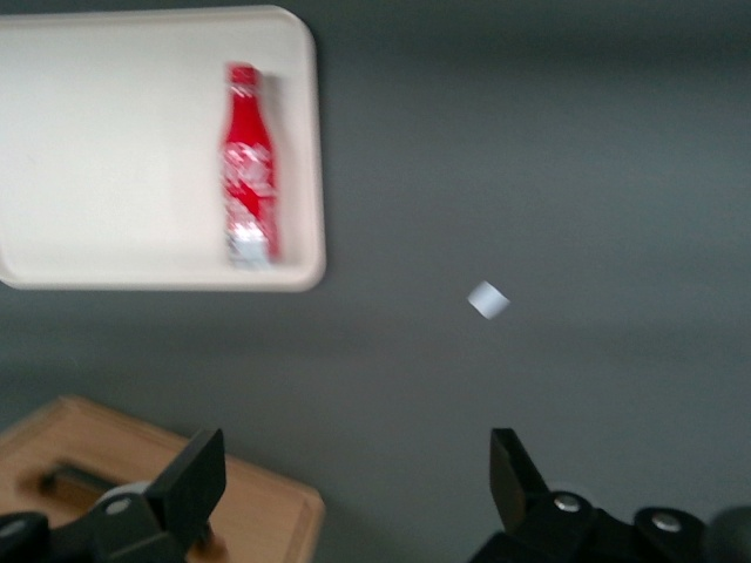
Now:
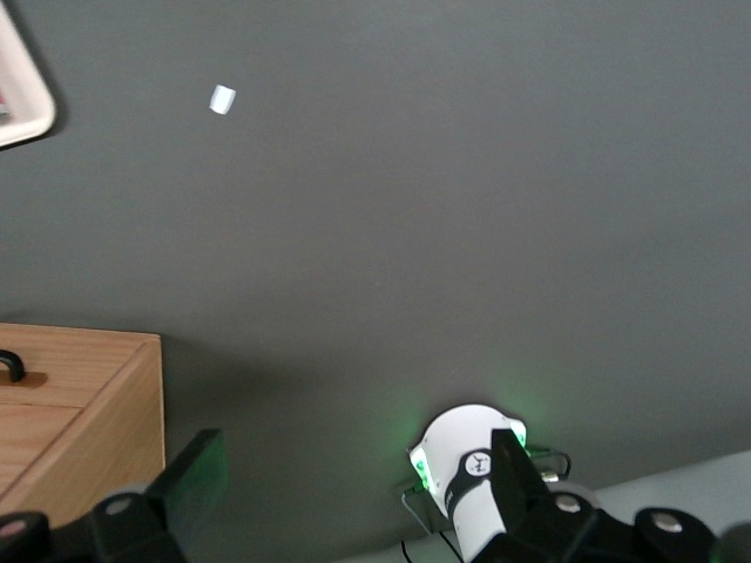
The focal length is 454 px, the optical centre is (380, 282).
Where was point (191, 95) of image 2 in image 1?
[456, 291]
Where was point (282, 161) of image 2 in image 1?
[521, 376]
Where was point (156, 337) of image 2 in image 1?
[318, 498]
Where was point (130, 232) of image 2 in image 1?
[335, 398]
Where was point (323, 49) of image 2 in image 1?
[610, 284]
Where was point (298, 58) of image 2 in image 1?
[581, 285]
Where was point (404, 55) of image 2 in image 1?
[693, 311]
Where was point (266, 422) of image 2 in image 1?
out of view
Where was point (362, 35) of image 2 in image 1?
[656, 282]
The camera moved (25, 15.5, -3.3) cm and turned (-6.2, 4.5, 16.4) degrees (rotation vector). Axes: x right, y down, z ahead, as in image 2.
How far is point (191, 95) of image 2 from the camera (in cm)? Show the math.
Match in image 1: (456, 291)
Lens distortion: small
With the camera's turn undone = (456, 291) rotated by (6.2, -4.5, -16.4) degrees = (413, 226)
Parallax in x = 413 − 191 = 222 px
Pixels from centre = 413 − 380 = 33 px
Depth = (focal length × move right − pixels from centre × move ahead) / parallax = (454 × 25 − 33 × (-3.3)) / 222 = (11350 − (-108.9)) / 222 = 11458.9 / 222 = 51.6 cm
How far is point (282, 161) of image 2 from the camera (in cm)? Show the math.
Match in image 1: (521, 376)
Lens distortion: small
With the camera's turn undone = (521, 376) rotated by (6.2, -4.5, -16.4) degrees = (495, 288)
Parallax in x = 495 − 282 = 213 px
Pixels from centre = 495 − 380 = 115 px
Depth = (focal length × move right − pixels from centre × move ahead) / parallax = (454 × 25 − 115 × (-3.3)) / 213 = (11350 − (-379.5)) / 213 = 11729.5 / 213 = 55.1 cm
